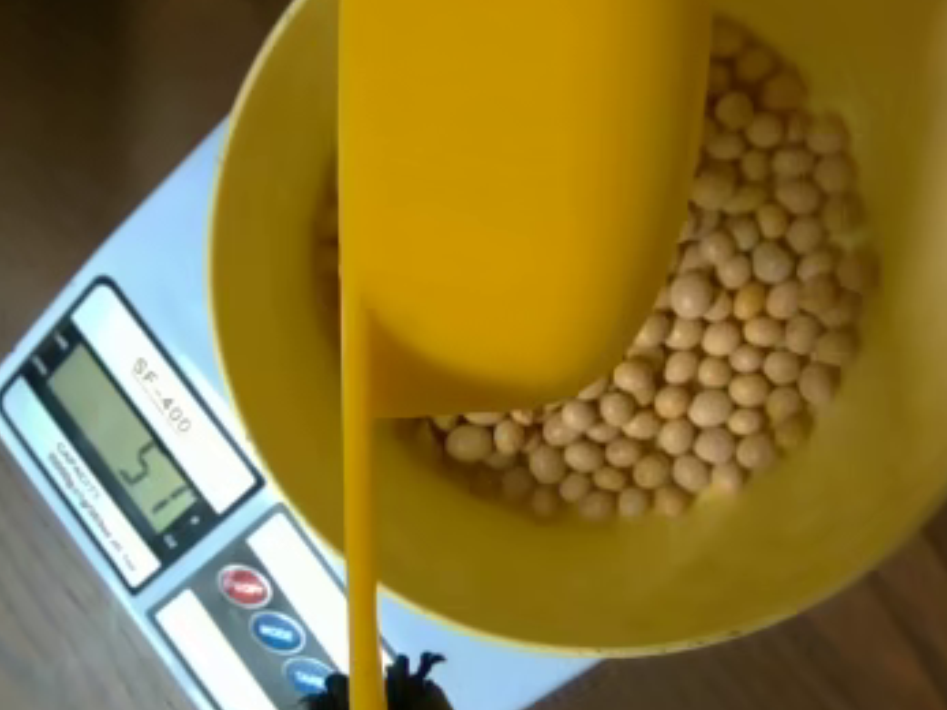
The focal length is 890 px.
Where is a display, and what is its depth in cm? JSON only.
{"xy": [151, 479], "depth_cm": 23.0}
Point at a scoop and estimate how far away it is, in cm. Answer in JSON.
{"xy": [519, 64], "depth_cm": 9.1}
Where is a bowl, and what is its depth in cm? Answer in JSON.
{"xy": [891, 28], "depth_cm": 12.4}
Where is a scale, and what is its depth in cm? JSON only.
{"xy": [115, 421], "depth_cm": 23.1}
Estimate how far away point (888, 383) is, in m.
0.139
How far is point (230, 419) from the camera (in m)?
0.217
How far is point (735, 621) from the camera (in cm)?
12.8
